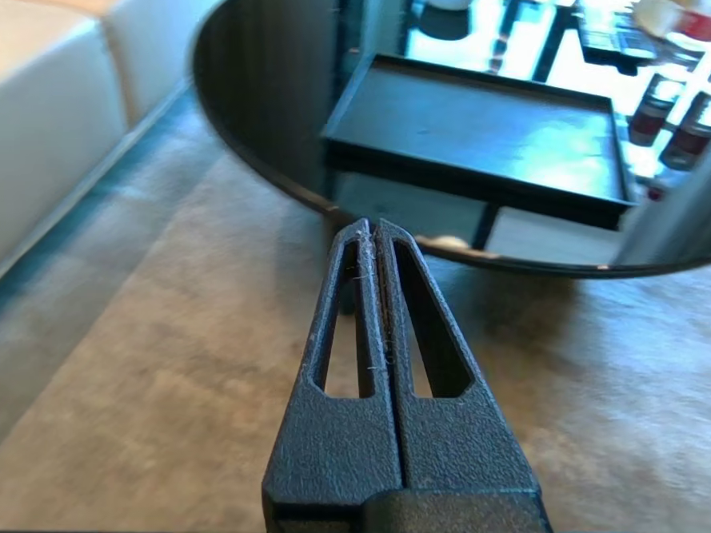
Query: Find how much deeper point (201, 260) is than point (569, 475) in this image. Use centimetres.
Result: 25.2 centimeters.
Query: How far back from the lens is point (181, 168)? Use centimetres.
Result: 130.6 centimeters.
Query: Distance from point (181, 168) to point (118, 412)? Use centimetres.
Result: 67.2 centimeters.
Query: Let me know the depth of point (78, 287). Use centimetres.
Result: 102.6 centimeters.
